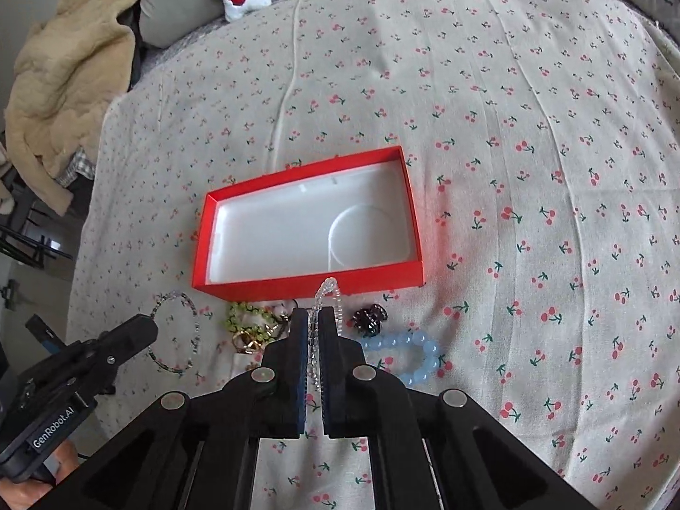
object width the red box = 10.6 cm
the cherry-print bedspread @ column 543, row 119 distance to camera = 20.5 cm
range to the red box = 22.7 cm
